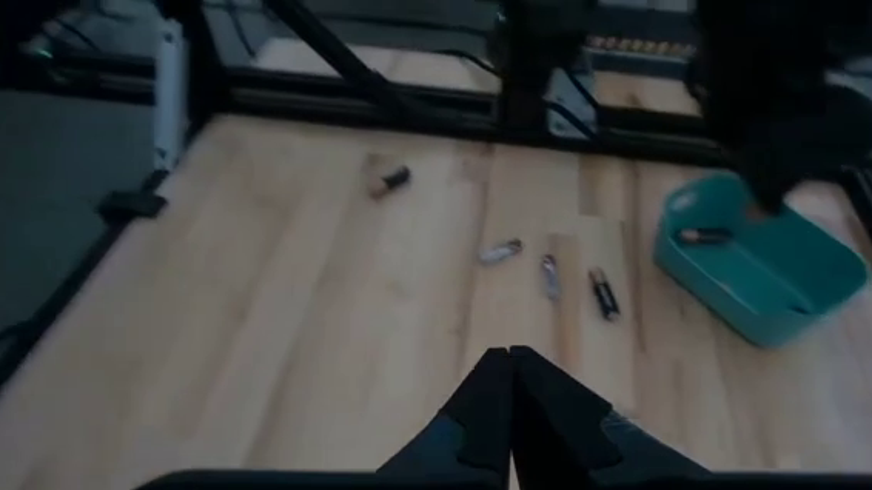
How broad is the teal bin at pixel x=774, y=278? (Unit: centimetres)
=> 16.0 centimetres
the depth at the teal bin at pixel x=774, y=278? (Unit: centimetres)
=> 45.6 centimetres
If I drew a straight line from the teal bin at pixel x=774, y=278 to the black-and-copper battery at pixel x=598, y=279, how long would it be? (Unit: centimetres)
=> 16.8 centimetres
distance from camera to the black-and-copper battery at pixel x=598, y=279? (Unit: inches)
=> 17.3 inches
